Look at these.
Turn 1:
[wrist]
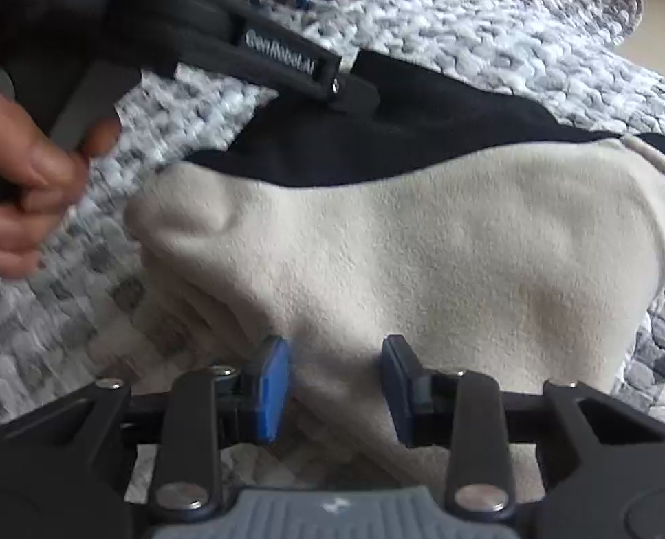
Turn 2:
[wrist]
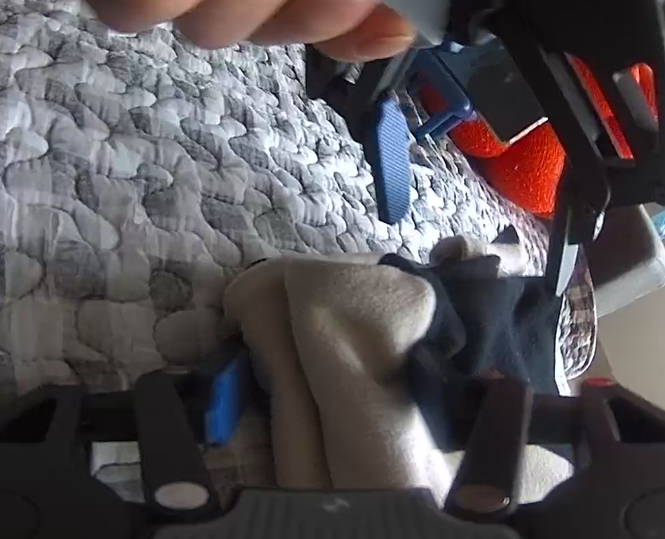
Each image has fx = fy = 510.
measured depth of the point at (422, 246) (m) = 0.308
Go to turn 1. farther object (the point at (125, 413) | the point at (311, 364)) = point at (311, 364)
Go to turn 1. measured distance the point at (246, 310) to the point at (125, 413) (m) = 0.096
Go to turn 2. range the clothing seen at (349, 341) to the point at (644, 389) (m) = 2.203
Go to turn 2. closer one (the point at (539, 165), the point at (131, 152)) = point at (131, 152)
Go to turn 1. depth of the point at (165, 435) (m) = 0.072
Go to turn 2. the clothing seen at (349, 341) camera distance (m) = 0.124
